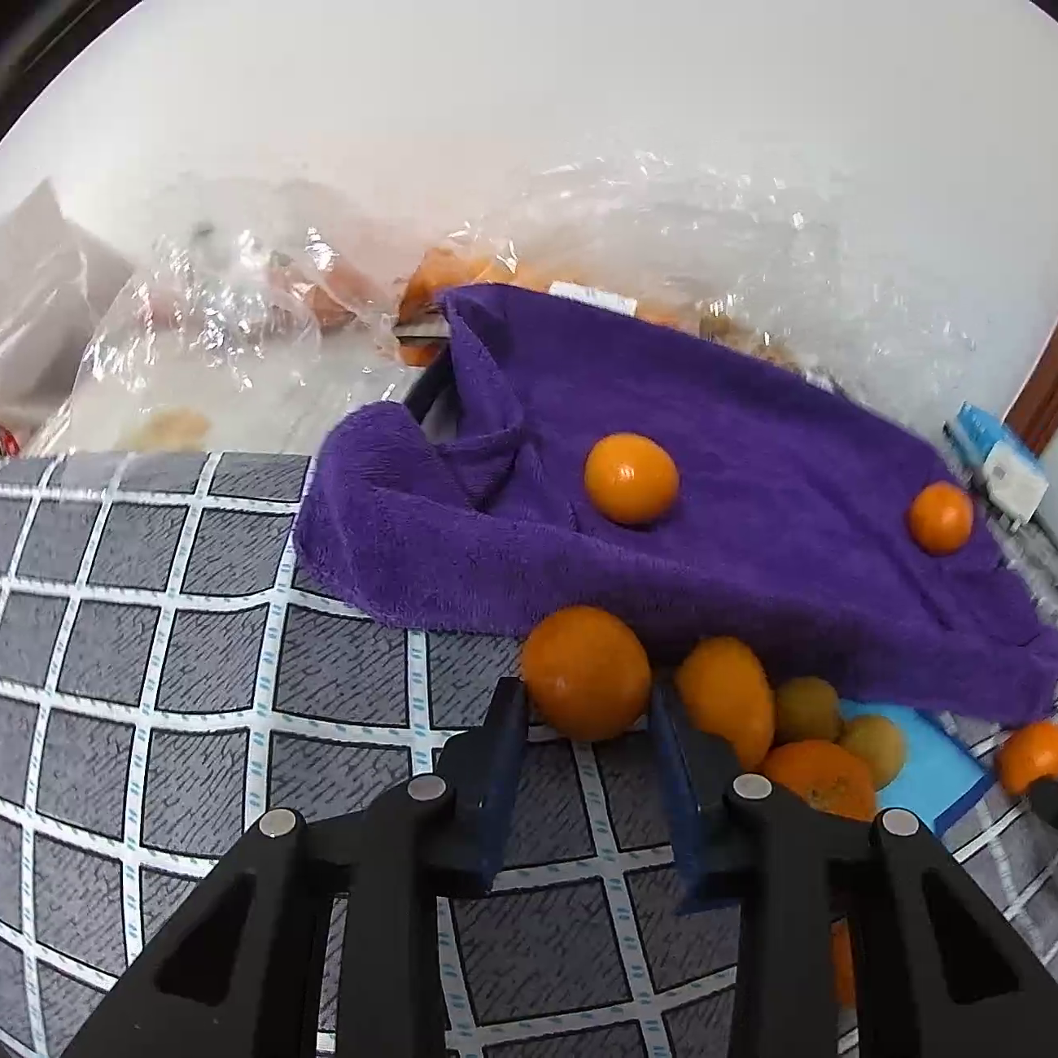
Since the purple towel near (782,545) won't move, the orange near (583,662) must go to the right in the image to meet it.
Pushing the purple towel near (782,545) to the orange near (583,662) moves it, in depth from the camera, closer
